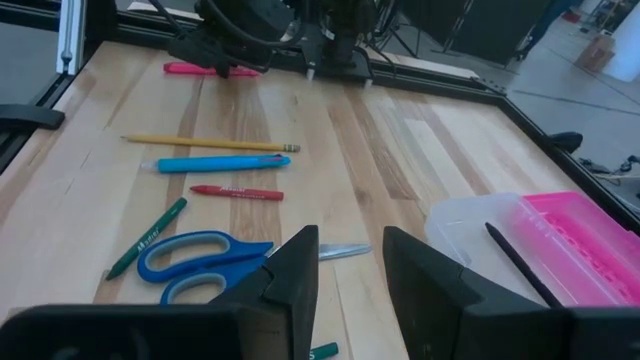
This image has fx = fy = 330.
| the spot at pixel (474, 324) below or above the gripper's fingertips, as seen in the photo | below |
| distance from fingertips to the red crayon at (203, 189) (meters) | 0.233 |
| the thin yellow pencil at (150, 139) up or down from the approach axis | down |
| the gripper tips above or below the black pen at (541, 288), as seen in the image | above |
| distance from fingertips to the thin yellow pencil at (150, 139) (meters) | 0.305 |
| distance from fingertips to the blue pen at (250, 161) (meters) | 0.253 |
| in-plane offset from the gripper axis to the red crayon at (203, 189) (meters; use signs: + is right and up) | (-0.123, -0.058) |
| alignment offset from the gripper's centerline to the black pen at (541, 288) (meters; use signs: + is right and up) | (0.205, -0.152) |
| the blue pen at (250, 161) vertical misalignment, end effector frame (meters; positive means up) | -0.044 |
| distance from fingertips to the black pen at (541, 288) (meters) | 0.303 |
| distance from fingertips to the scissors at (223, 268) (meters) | 0.170 |
